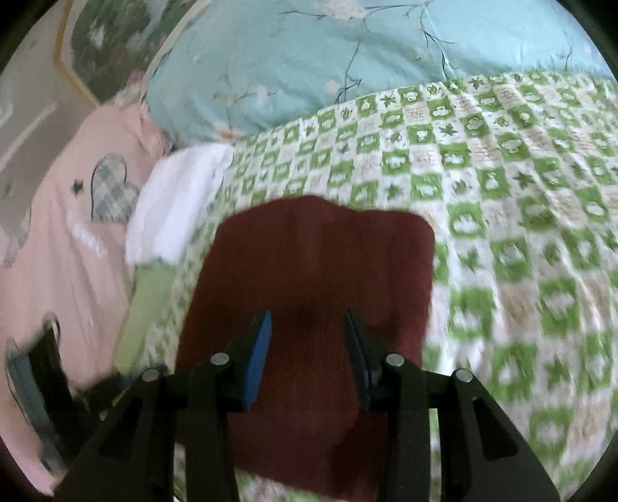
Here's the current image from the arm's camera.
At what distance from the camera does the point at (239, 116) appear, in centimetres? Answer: 46.4 cm
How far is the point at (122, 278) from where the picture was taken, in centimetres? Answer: 49.6 cm
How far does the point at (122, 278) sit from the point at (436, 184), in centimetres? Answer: 70.5 cm
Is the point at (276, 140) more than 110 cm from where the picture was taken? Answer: nope
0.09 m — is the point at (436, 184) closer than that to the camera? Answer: nope
